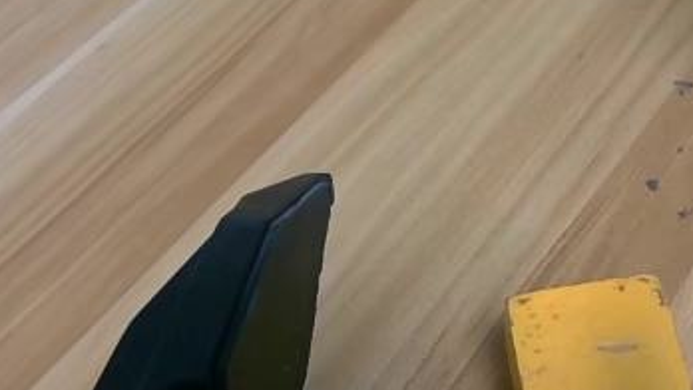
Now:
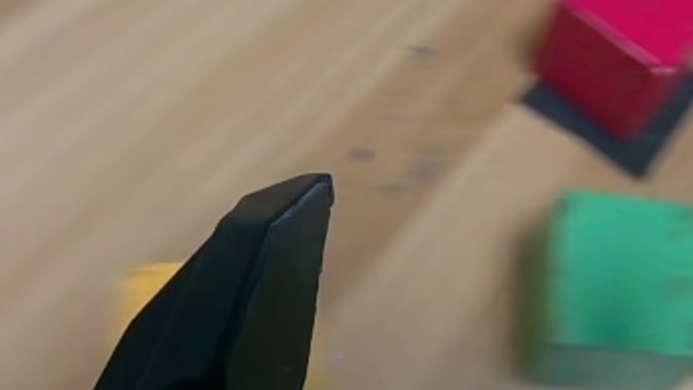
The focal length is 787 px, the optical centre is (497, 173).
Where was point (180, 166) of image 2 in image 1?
[494, 207]
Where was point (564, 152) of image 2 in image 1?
out of view
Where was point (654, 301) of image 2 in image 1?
out of view
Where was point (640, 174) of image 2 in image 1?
out of view
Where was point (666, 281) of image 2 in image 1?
out of view
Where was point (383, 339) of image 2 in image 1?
out of view
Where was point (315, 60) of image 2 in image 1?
[592, 102]
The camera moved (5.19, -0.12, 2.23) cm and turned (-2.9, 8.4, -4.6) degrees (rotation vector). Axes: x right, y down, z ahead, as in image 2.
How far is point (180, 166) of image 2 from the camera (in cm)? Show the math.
In image 1: (494, 207)
Lens distortion: small
With the camera's turn undone = (494, 207) rotated by (2.9, -8.4, 4.6) degrees = (377, 162)
Parallax in x = 377 - 180 = 197 px
Pixels from centre = 377 - 497 = -120 px
Depth = (focal length * move right - pixels from centre * move ahead) / parallax = (787 * 5.19 - (-120) * 2.23) / 197 = (4084.53 - (-267.6)) / 197 = 4352.13 / 197 = 22.1 cm
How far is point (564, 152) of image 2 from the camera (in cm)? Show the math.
In image 1: out of view, so can't triangulate
Estimated depth ≈ 24.3 cm
